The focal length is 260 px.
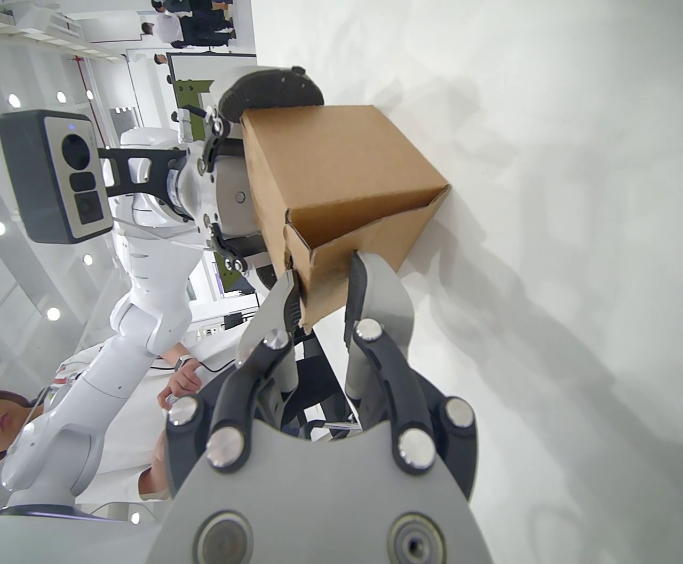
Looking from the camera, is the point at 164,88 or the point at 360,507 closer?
the point at 360,507

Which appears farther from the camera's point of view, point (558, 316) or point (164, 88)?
point (164, 88)

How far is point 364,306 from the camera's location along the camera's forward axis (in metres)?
0.09

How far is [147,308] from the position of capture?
0.40 meters

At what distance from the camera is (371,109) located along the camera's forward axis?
146 millimetres

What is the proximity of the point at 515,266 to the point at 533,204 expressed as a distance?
0.02 m

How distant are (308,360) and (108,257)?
665.7 centimetres

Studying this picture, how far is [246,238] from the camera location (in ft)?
0.60

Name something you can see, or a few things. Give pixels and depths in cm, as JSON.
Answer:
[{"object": "carton", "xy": [342, 176], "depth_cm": 10.7}]

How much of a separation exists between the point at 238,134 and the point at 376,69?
0.09 metres

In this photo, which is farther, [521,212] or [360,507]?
[521,212]

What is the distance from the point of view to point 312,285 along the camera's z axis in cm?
11.7

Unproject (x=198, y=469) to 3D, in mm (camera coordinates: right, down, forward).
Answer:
(-29, 43, 50)

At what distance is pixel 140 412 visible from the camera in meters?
0.64

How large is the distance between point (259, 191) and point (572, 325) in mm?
145

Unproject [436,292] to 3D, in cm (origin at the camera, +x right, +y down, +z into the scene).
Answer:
(5.6, 1.5, 14.1)

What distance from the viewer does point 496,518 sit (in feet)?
0.42

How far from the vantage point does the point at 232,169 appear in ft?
0.52
